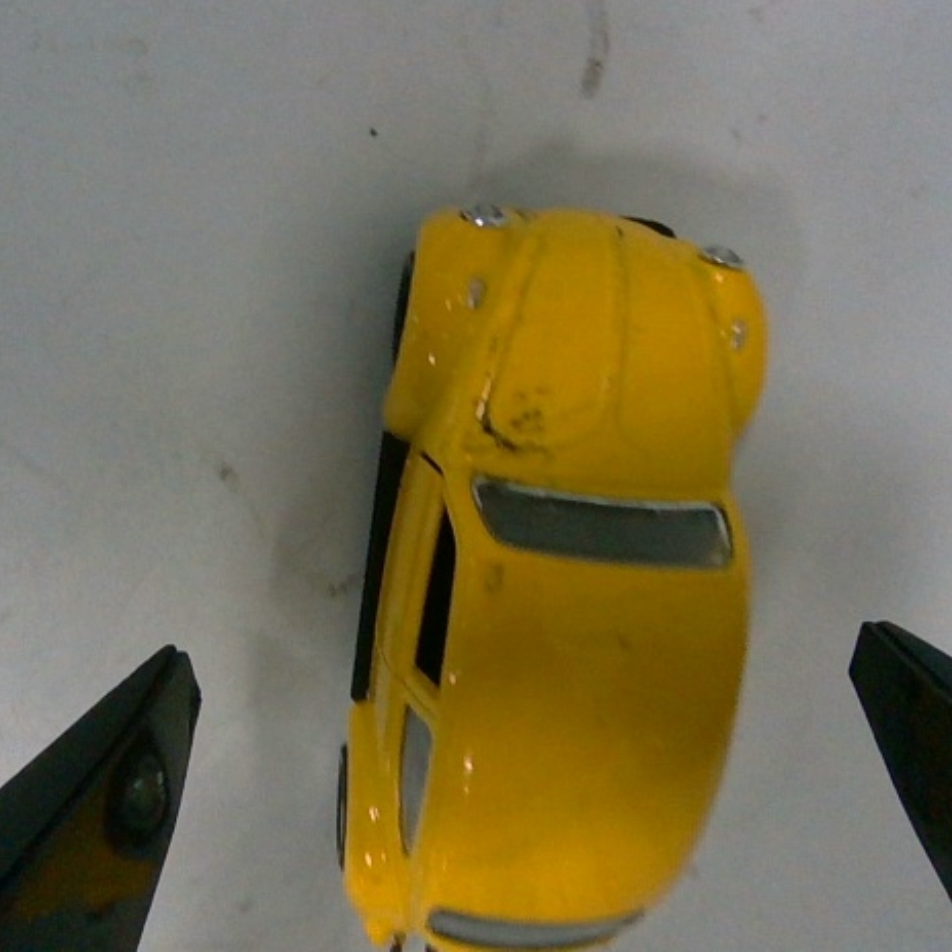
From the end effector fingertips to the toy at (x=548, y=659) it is 0.021 m.
